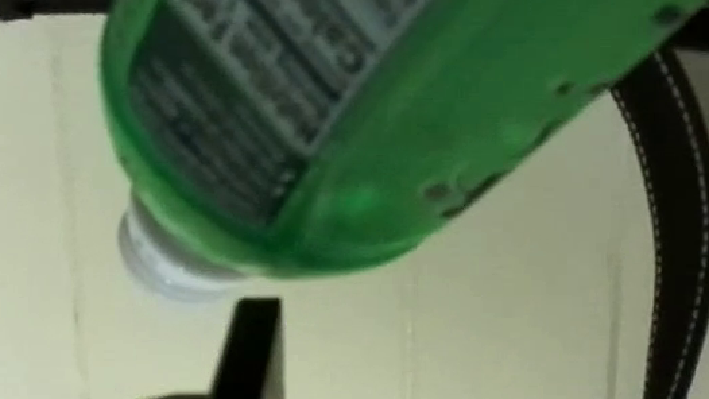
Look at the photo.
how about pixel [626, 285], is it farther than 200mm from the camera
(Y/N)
Y
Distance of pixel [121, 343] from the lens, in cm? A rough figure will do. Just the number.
44
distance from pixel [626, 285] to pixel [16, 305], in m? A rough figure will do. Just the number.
0.28
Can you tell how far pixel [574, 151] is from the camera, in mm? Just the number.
349
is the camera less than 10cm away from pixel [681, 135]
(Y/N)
N
